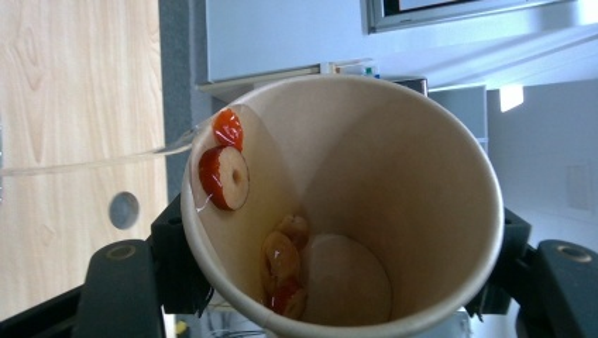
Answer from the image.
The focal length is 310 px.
viewer distance to the cup seen at (394,183) (inches) = 4.4
measured depth of pixel (516,165) (inches) = 86.3
pixel (385,266) distance from viewpoint (inches) = 5.4
camera range to pixel (591,186) (inches) = 79.5
pixel (385,266)–the cup seen at (394,183) distance (inches) = 1.8
